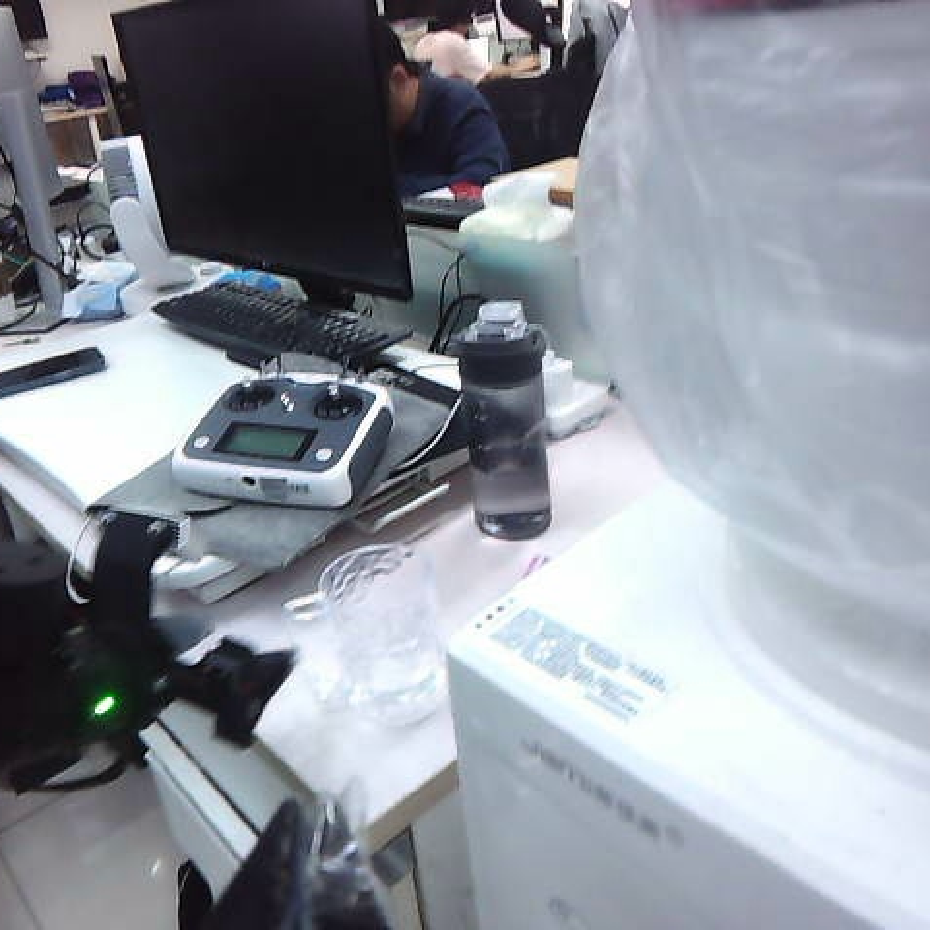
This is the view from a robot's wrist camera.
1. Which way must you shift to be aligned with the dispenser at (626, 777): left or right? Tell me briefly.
That's right.
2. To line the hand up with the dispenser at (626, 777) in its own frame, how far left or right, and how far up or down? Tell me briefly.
The gripper should go 85 mm right and 156 mm down.
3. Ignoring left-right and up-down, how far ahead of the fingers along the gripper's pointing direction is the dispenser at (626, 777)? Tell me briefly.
131 mm forward.
